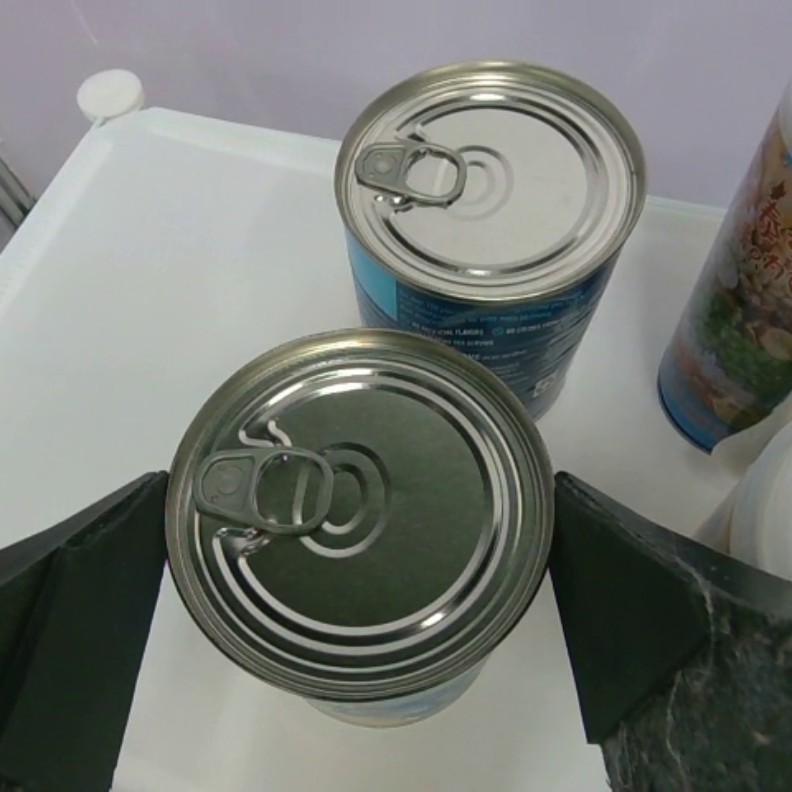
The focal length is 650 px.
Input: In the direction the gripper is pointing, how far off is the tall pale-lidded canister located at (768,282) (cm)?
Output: 5.3 centimetres
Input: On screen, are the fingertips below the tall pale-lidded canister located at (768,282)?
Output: yes
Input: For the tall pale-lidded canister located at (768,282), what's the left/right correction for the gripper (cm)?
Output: right: 10.9 centimetres
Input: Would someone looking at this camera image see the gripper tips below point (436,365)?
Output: yes
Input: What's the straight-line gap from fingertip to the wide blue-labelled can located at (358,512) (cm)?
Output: 1.0 centimetres
